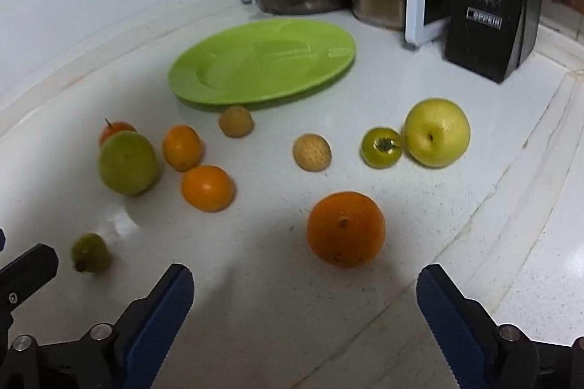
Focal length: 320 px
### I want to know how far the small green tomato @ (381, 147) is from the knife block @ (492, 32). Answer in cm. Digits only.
21.3

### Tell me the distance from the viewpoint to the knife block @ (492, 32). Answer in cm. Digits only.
27.1

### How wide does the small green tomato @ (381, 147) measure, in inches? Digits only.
1.2

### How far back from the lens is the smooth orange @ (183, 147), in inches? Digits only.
9.0

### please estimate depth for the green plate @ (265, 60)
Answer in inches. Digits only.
14.0

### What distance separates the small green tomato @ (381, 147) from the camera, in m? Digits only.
0.208

